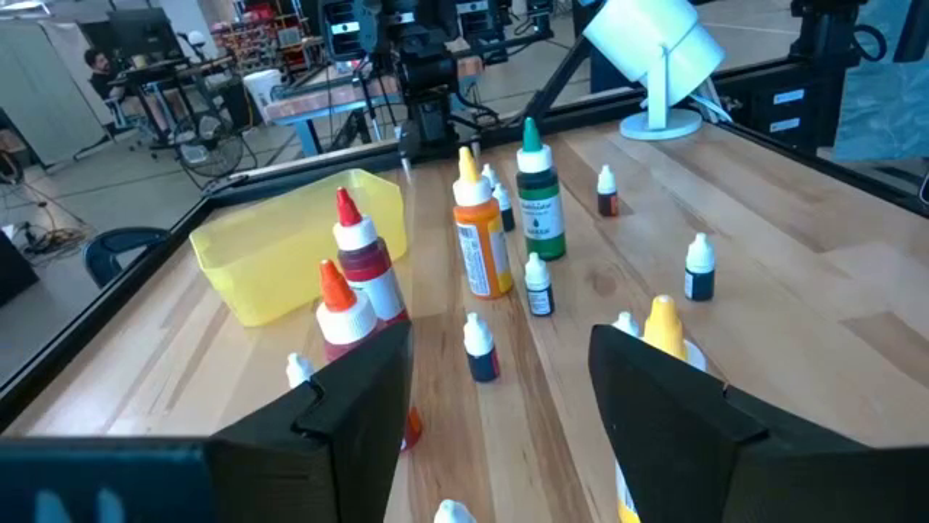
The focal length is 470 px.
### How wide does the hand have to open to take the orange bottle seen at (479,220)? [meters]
It's about 0.034 metres across.

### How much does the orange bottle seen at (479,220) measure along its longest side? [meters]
close to 0.121 metres

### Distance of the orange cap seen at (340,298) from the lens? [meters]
Close to 0.232 metres.

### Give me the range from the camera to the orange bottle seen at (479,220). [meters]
0.348 metres.

